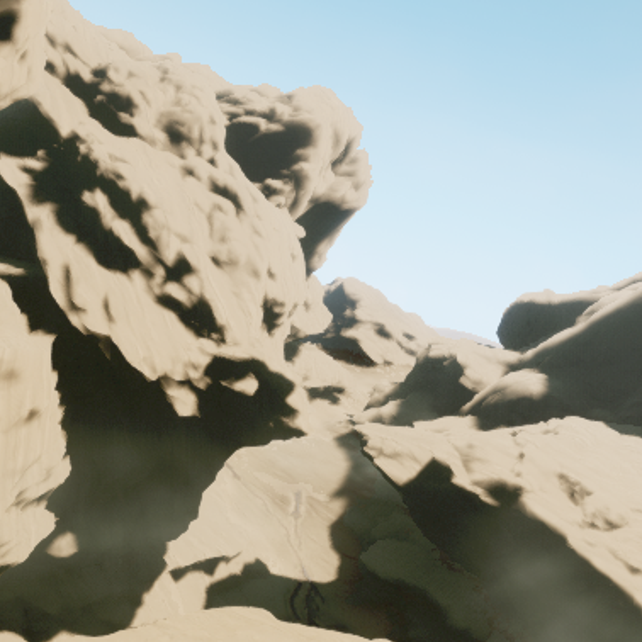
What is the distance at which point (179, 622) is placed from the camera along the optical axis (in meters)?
24.7

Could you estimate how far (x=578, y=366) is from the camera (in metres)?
74.2

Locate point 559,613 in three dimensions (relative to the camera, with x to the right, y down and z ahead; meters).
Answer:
(17.26, 21.15, 36.09)

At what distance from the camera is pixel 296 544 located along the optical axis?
2363 inches

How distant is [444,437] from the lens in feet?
190

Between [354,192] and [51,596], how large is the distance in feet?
210

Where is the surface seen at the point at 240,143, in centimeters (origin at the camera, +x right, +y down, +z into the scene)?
(-933, -2057, 6816)

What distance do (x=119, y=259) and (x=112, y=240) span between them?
5.07 feet

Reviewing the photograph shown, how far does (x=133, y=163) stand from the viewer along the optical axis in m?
48.3

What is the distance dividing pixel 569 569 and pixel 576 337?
4576 cm

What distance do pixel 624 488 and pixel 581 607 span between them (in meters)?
13.2

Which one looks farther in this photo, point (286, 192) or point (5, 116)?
point (286, 192)

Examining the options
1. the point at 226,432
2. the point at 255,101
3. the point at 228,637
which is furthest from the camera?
the point at 255,101

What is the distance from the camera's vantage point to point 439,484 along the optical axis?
153ft

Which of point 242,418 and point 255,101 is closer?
point 242,418

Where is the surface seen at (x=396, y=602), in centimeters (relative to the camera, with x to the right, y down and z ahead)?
(740, 2746, 4975)

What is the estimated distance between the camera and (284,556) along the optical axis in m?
57.8

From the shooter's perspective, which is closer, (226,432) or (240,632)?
(240,632)

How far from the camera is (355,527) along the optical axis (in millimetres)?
63095

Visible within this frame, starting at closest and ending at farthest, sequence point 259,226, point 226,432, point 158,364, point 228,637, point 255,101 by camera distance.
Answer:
1. point 228,637
2. point 158,364
3. point 226,432
4. point 259,226
5. point 255,101

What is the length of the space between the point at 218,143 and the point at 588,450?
153 ft

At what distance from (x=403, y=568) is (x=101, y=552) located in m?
28.8

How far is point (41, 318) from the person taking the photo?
1580 inches
